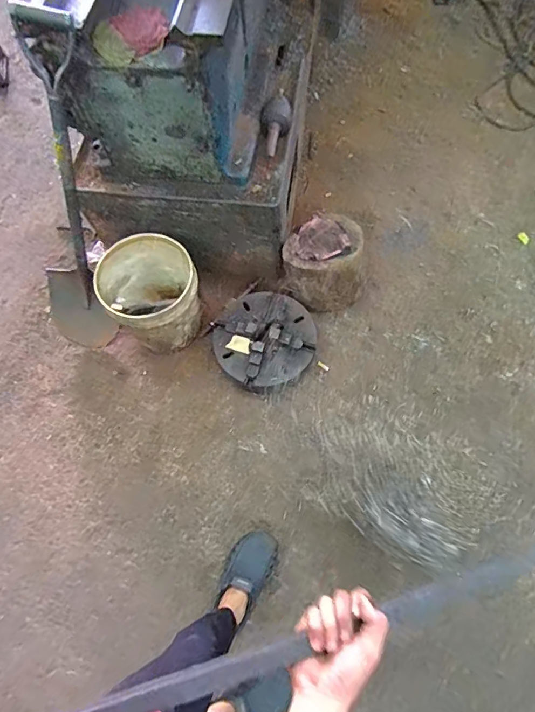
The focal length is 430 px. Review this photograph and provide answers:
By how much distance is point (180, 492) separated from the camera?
134.2cm

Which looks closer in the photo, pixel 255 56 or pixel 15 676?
pixel 15 676

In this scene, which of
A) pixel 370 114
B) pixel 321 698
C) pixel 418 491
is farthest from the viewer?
pixel 370 114

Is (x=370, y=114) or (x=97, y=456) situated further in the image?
(x=370, y=114)

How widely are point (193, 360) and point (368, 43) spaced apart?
1.754 m

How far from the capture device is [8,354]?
155.4cm

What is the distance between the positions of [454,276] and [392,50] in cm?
125.8

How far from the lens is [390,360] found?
1459 millimetres

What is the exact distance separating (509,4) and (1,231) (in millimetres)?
2567

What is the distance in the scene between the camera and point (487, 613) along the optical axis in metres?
1.214

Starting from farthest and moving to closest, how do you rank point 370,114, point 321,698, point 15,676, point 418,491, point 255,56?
point 370,114 → point 255,56 → point 15,676 → point 418,491 → point 321,698

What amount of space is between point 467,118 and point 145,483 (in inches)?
77.69

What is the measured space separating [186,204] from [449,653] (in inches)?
57.34

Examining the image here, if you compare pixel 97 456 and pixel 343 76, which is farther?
pixel 343 76

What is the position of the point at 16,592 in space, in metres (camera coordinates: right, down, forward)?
(-0.725, 0.683, 1.253)

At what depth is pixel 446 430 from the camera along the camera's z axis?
1.362m

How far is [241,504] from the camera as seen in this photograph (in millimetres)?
1319

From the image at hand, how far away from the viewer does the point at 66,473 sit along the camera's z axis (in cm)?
136.8

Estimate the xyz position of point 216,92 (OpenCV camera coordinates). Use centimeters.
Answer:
(-12.1, -62.9, 103.4)

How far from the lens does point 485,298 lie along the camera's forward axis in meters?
1.524

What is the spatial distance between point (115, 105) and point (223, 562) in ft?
4.131

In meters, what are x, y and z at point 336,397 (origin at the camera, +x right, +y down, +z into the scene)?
(0.228, 0.137, 1.427)

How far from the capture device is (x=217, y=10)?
3.035 ft
